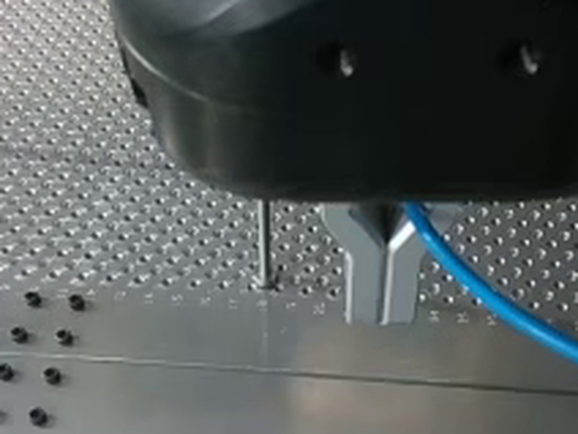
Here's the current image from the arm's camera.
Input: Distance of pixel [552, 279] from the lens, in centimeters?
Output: 59.3 centimeters
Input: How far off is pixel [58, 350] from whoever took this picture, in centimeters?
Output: 54.9 centimeters
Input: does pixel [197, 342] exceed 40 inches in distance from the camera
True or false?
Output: False
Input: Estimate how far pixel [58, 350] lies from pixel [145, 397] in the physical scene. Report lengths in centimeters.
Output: 7.0 centimeters
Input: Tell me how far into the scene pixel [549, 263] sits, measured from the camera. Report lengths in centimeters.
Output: 60.4 centimeters
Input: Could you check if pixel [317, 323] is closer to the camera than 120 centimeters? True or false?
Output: True
